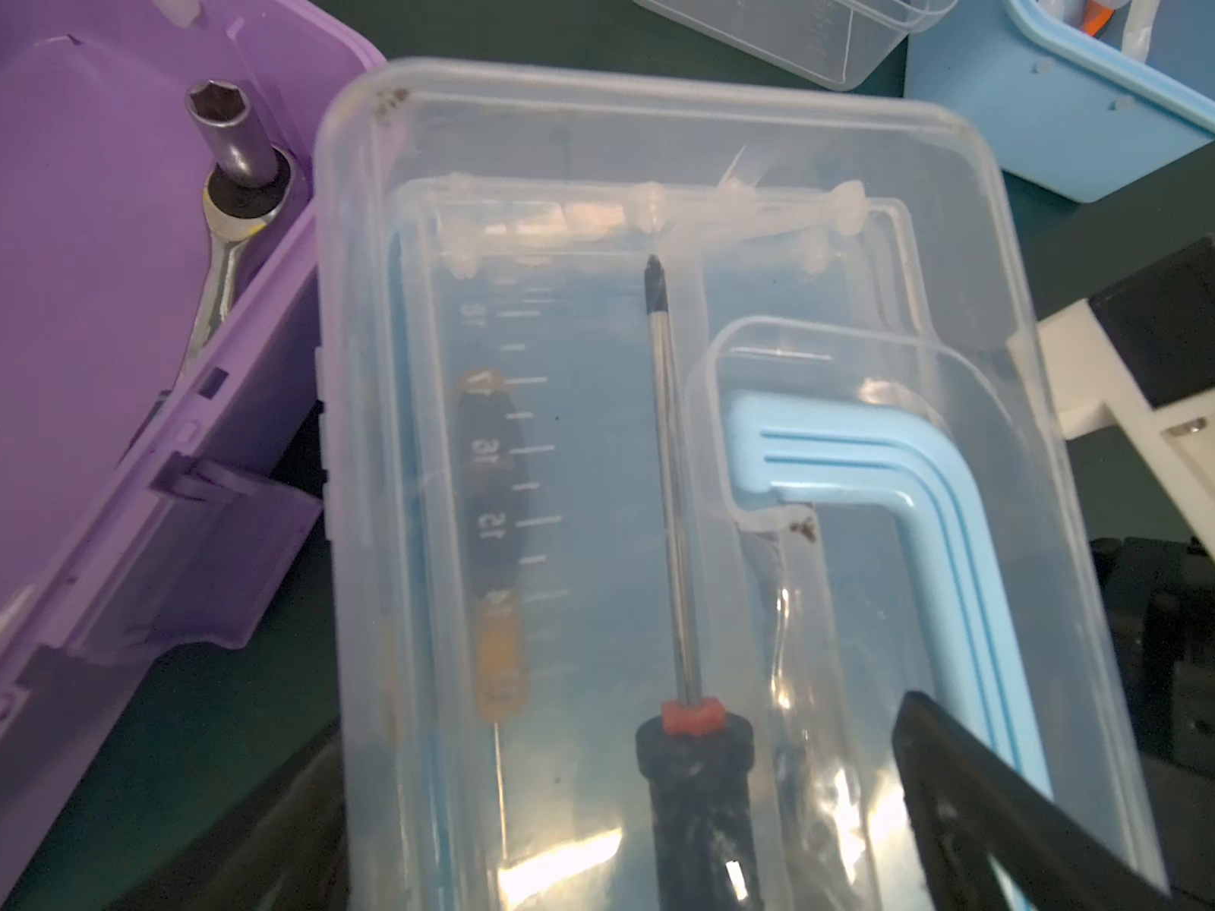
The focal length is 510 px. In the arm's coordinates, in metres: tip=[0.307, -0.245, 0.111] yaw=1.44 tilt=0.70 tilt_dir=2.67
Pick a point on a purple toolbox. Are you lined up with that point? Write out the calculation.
Purple toolbox: pixel (96, 548)
Where the gripper would land if lowered straight down: (570, 642)
Gap right in the picture ~ -0.108 m
Gap up in the picture ~ 0.033 m
Picture right, in the arm's axes = (cos(yaw), sin(yaw)) = (cos(1.44), sin(1.44)) = (0.130, 0.991)
Picture up, in the arm's axes = (-sin(yaw), cos(yaw)) = (-0.991, 0.130)
Move = gap right * picture right + gap up * picture up = -0.108 * (0.130, 0.991) + 0.033 * (-0.991, 0.130) = (-0.047, -0.103) m
New position = tip + move = (0.307, -0.245) + (-0.047, -0.103) = (0.260, -0.348) m
Length of the move = sqrt((-0.047)**2 + (-0.103)**2) = 0.113 m
Lined up (within 0.02 m)? 0.113 >= 0.02, so no
